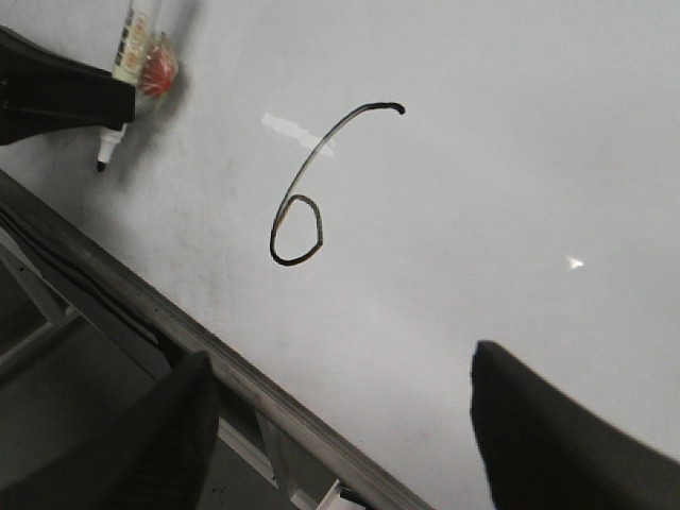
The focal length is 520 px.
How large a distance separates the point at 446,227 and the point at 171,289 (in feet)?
0.630

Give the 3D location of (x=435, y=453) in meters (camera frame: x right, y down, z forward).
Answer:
(0.045, 0.103, 0.258)

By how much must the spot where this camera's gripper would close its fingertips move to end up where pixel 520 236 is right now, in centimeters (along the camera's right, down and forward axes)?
(7.8, -3.5, 11.7)

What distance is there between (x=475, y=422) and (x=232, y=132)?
250 mm

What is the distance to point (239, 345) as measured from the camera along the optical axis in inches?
12.44

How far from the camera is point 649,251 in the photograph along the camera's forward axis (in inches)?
8.29

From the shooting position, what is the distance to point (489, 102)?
240 mm

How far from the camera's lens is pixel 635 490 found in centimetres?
6.1

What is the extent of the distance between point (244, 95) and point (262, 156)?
40 mm

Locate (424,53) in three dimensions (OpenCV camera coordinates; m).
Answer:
(0.039, -0.093, 0.255)

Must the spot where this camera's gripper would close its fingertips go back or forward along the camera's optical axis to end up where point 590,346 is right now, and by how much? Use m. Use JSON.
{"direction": "forward", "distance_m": 0.105}

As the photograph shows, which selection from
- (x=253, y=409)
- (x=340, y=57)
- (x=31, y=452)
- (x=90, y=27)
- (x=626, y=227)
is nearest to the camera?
(x=626, y=227)

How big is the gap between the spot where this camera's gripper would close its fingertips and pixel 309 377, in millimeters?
181

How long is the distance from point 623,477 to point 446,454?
20.6 cm

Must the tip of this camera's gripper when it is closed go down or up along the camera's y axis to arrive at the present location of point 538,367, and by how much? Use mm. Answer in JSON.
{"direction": "down", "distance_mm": 23}

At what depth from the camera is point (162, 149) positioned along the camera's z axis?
0.346m

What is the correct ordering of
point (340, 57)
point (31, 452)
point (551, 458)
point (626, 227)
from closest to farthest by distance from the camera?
point (551, 458) < point (626, 227) < point (340, 57) < point (31, 452)

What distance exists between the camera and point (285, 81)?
296 millimetres

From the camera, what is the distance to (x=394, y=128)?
26.3cm

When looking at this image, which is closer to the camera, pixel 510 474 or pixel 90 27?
pixel 510 474

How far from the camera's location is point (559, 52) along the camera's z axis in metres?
0.225

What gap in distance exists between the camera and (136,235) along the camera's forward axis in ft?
1.181

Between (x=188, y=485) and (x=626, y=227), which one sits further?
(x=626, y=227)

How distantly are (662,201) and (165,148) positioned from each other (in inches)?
11.16

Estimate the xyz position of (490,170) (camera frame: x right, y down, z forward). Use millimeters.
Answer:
(67, -34, 240)

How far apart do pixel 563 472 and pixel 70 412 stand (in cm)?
137.0

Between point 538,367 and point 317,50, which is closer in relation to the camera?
point 538,367
